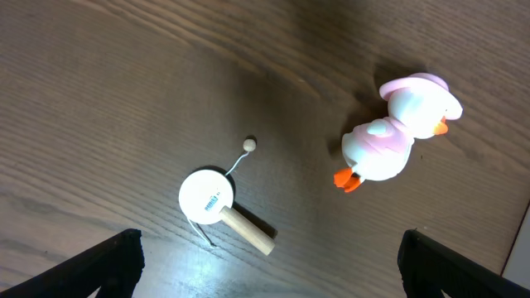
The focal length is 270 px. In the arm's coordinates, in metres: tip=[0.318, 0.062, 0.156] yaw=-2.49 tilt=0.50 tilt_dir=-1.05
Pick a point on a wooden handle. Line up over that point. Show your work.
Wooden handle: pixel (234, 219)
Where the gripper would land: (253, 191)
Offset right in the picture ≈ -0.017 m
Offset up in the picture ≈ -0.024 m
Picture right, in the arm's axes = (cos(yaw), sin(yaw)) = (cos(-2.49), sin(-2.49)) = (-0.795, -0.606)
Picture up, in the arm's axes = (-sin(yaw), cos(yaw)) = (0.606, -0.795)
Move = offset right · picture right + offset up · picture up = -0.017 · (-0.795, -0.606) + (-0.024) · (0.606, -0.795) = (-0.001, 0.029) m
Target = tip + move = (0.318, 0.062) + (-0.001, 0.029) = (0.317, 0.091) m
Length of the move = √((-0.001)² + 0.029²) = 0.029 m
Lined up before the move (within 0.02 m)? 0.029 ≥ 0.02, so no
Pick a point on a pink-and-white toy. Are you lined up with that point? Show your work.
Pink-and-white toy: pixel (424, 104)
Where the gripper would land: (253, 191)
Offset right in the picture ≈ 0.136 m
Offset up in the picture ≈ 0.078 m
Picture right, in the arm's axes = (cos(yaw), sin(yaw)) = (cos(-2.49), sin(-2.49)) = (-0.795, -0.606)
Picture up, in the arm's axes = (-sin(yaw), cos(yaw)) = (0.606, -0.795)
Move = offset right · picture right + offset up · picture up = 0.136 · (-0.795, -0.606) + 0.078 · (0.606, -0.795) = (-0.061, -0.144) m
Target = tip + move = (0.318, 0.062) + (-0.061, -0.144) = (0.257, -0.082) m
Length of the move = √((-0.061)² + (-0.144)²) = 0.156 m
Lined up (within 0.02 m)? 0.156 ≥ 0.02, so no
